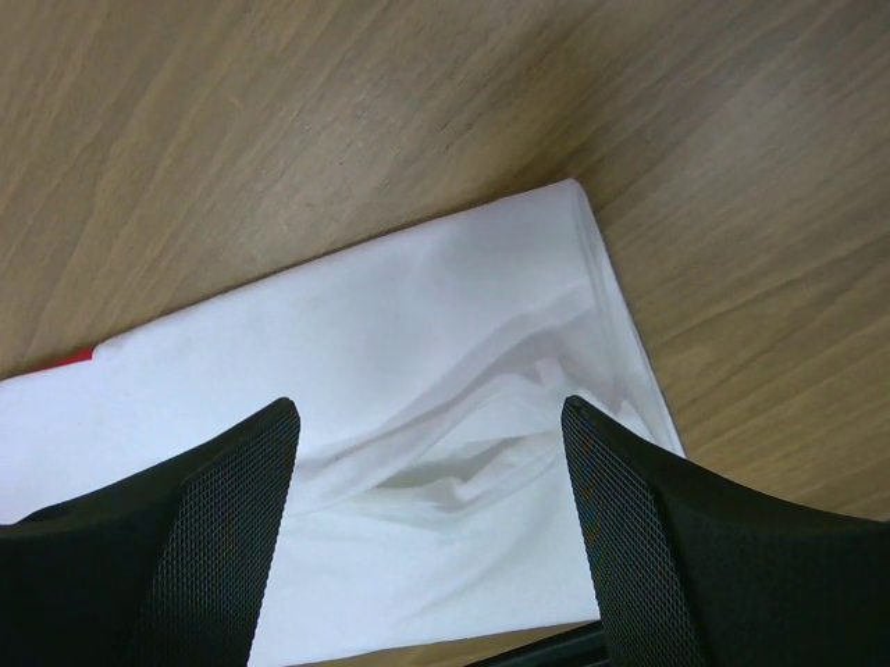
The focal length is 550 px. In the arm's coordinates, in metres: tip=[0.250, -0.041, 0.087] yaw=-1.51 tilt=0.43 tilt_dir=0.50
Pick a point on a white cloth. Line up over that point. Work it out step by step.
White cloth: pixel (427, 348)
Where the gripper would land: (467, 304)
Error right in the image ≈ -0.017 m
Error up in the image ≈ -0.021 m
Image right, in the arm's axes = (cos(yaw), sin(yaw)) = (cos(-1.51), sin(-1.51)) = (0.061, -0.998)
Image up, in the arm's axes = (-sin(yaw), cos(yaw)) = (0.998, 0.061)
Move = error right × image right + error up × image up = -0.017 × (0.061, -0.998) + (-0.021) × (0.998, 0.061) = (-0.022, 0.016) m
Target = tip + move = (0.250, -0.041) + (-0.022, 0.016) = (0.228, -0.025) m
Length of the move = √((-0.022)² + 0.016²) = 0.027 m
Lined up before the move (within 0.02 m)? 0.027 ≥ 0.02, so no
